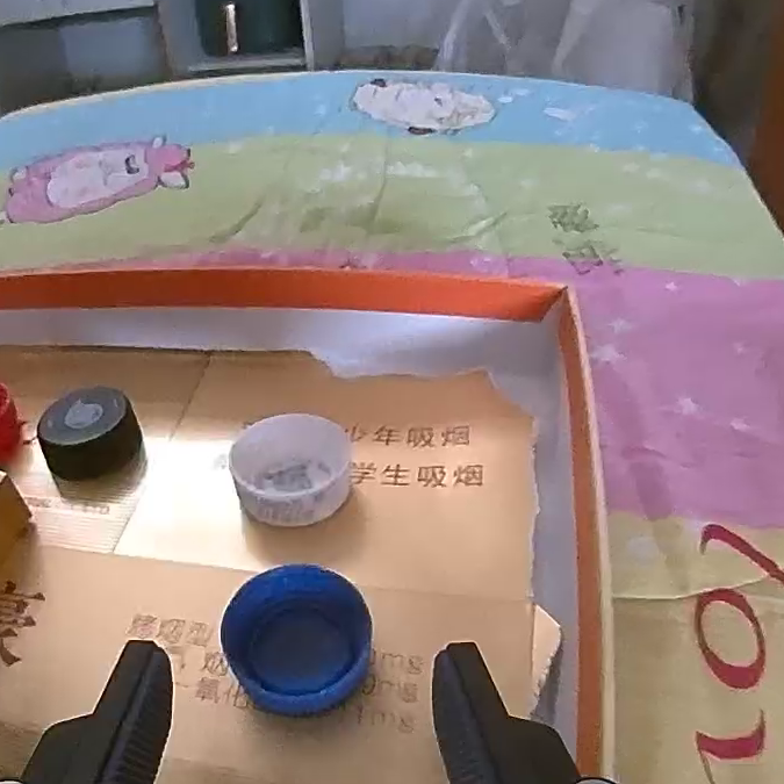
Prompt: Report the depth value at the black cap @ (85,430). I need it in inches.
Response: 8 inches.

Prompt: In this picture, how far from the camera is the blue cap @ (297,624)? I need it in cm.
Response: 15 centimetres.

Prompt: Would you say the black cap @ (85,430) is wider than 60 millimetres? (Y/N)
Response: N.

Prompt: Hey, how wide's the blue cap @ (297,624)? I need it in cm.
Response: 3 centimetres.

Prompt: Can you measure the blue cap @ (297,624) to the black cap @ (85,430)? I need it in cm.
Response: 9 centimetres.

